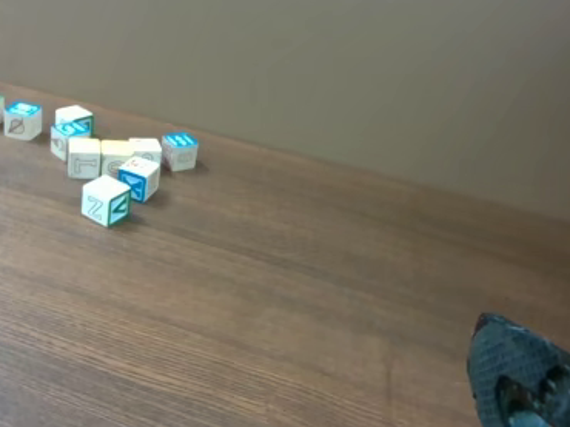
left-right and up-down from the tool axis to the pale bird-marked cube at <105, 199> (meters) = left 0.106 / down 0.139
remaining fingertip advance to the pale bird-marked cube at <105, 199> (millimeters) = 293
